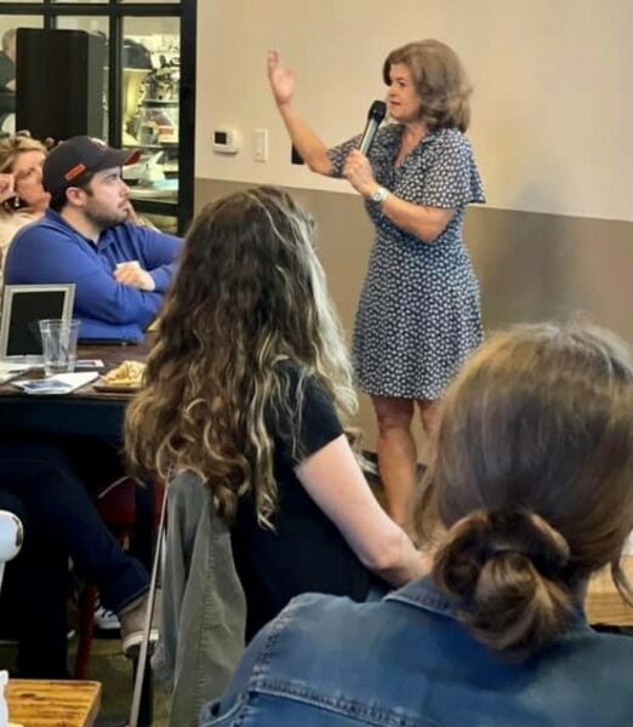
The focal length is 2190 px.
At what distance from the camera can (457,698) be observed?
1710mm

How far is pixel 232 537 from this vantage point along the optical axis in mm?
3345

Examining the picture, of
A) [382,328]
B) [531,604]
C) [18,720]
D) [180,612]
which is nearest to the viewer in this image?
[531,604]

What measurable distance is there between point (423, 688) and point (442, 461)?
8.3 inches

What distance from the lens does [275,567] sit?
3.39m

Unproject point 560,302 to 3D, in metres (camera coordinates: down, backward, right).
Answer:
(-0.19, -6.96, 0.78)

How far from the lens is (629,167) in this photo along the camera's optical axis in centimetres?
646

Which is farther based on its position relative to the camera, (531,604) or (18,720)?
(18,720)

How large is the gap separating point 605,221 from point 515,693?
5.02 meters

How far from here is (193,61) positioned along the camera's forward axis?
9416mm

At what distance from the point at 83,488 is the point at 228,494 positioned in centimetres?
155

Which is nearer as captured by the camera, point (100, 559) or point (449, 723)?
point (449, 723)

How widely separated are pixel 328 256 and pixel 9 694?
589 centimetres

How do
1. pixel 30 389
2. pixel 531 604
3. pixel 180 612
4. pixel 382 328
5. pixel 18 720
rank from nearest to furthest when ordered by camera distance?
pixel 531 604
pixel 18 720
pixel 180 612
pixel 30 389
pixel 382 328

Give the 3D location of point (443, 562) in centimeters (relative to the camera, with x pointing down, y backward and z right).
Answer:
(16, -174, 10)

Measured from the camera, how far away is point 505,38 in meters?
7.06

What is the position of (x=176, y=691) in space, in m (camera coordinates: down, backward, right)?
(0.49, -3.28, -0.21)

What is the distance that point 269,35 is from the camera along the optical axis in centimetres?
856

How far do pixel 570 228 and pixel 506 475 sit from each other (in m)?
5.13

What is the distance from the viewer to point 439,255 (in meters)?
6.29

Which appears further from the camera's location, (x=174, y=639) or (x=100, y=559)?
(x=100, y=559)

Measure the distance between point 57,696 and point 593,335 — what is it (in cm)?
94

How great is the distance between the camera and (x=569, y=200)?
6.80 m
